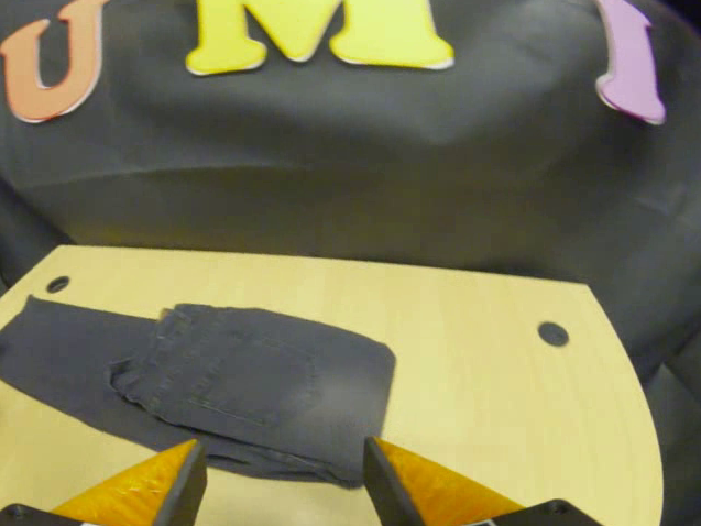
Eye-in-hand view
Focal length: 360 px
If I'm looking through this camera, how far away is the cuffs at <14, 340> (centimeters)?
35.4 centimeters.
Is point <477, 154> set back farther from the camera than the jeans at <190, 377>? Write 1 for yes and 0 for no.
1
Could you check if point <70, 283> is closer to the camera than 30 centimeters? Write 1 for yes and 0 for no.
0
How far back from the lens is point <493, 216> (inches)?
20.6 inches.
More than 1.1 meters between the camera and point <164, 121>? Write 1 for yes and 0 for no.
0
